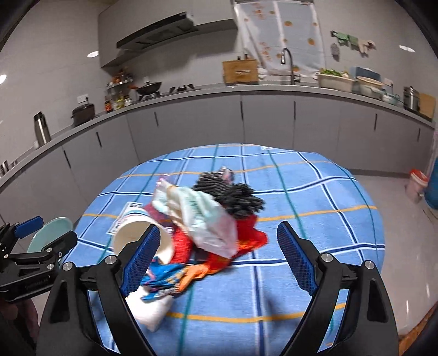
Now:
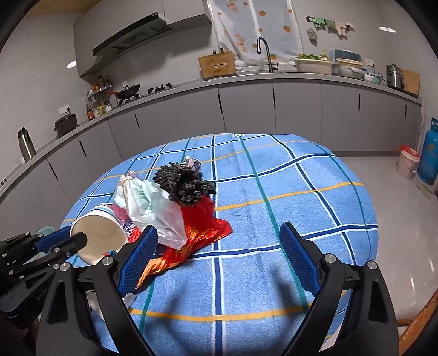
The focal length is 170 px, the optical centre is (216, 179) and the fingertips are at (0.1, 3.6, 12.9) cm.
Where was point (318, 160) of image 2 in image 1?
[341, 182]
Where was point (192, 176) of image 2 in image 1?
[246, 192]
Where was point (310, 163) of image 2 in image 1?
[334, 184]
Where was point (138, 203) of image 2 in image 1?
[190, 212]
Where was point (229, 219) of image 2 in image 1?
[264, 230]
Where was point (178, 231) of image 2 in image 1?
[229, 241]
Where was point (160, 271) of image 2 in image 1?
[202, 276]
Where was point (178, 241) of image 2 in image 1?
[229, 250]
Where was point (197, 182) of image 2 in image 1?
[252, 199]
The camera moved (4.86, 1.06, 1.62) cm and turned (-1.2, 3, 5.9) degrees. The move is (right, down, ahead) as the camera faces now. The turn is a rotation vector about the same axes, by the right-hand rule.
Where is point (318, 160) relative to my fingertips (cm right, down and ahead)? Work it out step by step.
In image 1: (341, 182)
Lens distortion: too large to triangulate
Estimated depth ~ 27.2 cm
Right of the camera ~ 18.8 cm
Down from the camera ~ -3.6 cm
From the fingertips = (right, down, depth) - fingertips = (18.8, -3.6, 27.2) - (0.1, 3.6, 12.9) = (18.7, -7.2, 14.3) cm
Is that point where the fingertips would close? no
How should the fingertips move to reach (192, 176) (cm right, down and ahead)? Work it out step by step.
In image 1: (246, 192)
Lens distortion: small
Corrected for the turn = (246, 192) rotated by (1.2, -3, -5.9) degrees = (238, 186)
Shift in x = 238 - 192 = 46 px
Pixels from centre = 238 - 216 = 22 px
Depth = (focal length * move right - pixels from centre * move ahead) / shift = (170 * 4.86 - 22 * 1.62) / 46 = (826.2 - 35.64) / 46 = 790.56 / 46 = 17.2 cm
Right of the camera = (x - centre x) * depth / focal length = (192 - 216) * 17.2 / 170 = -2.4 cm
Down from the camera = (y - centre y) * depth / focal length = (176 - 179) * 17.2 / 170 = -0.3 cm
From the fingertips = (right, down, depth) - fingertips = (-2.4, -0.3, 17.2) - (0.1, 3.6, 12.9) = (-2.5, -3.9, 4.3) cm
Is that point where the fingertips would close? no
